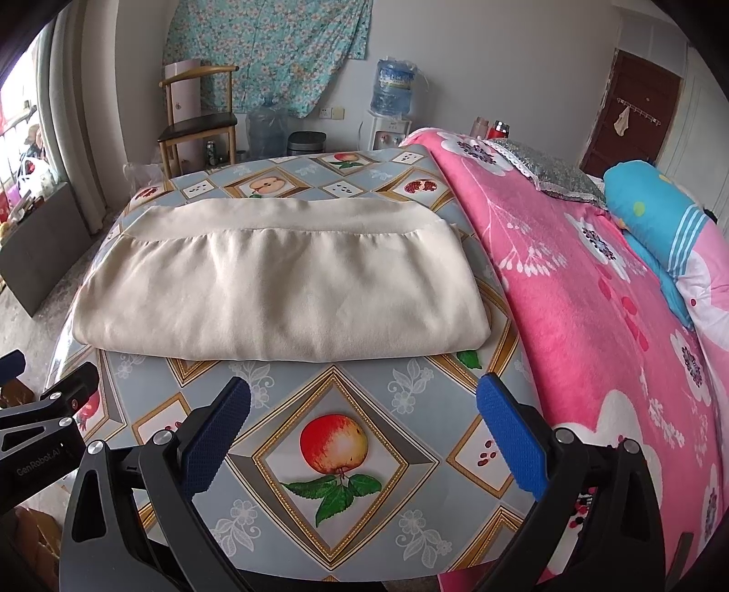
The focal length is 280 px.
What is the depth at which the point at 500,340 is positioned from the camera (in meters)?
0.282

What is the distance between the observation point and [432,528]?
16.7cm

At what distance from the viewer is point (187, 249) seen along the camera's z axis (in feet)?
0.954

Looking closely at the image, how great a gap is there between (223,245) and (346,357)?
0.617 ft

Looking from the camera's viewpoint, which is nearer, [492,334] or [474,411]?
[474,411]

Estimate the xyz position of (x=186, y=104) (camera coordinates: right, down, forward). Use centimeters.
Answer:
(-107.1, -120.0, 114.1)

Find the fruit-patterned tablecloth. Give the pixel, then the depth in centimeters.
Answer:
(337, 456), 20.4 centimeters

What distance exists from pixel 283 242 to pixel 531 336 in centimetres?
32.4

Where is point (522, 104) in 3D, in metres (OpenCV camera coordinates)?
(1.335, -1.639, 1.607)

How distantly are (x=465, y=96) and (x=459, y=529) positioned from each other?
2333mm

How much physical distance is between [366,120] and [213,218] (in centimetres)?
174.9

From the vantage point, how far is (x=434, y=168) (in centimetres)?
54.4

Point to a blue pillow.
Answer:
(656, 219)

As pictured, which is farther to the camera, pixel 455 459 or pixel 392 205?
pixel 392 205

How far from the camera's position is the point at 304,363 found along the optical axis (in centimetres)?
25.8

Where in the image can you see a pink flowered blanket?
[592,296]

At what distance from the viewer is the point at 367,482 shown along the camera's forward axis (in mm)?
191

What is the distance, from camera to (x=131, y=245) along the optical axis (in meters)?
0.293

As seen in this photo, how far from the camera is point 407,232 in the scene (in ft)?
1.210
